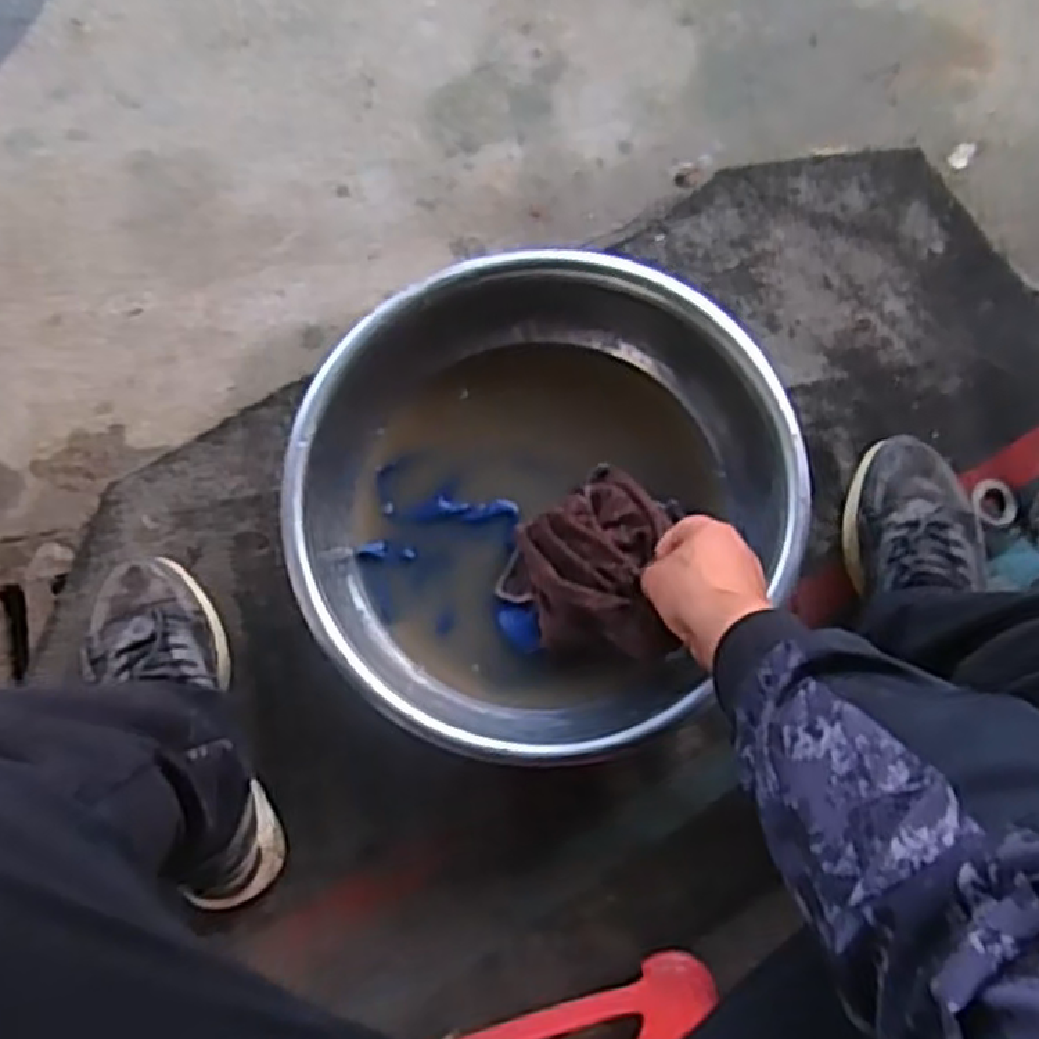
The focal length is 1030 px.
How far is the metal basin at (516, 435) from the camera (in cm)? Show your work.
Endpoints: (281, 505), (812, 505)
True size ≈ 45.4 cm
Size in the image = 812 − 281 = 531 px
Depth = focal length × true size ÷ size in the image = 1030 × 45.4 ÷ 531 = 88.1 cm
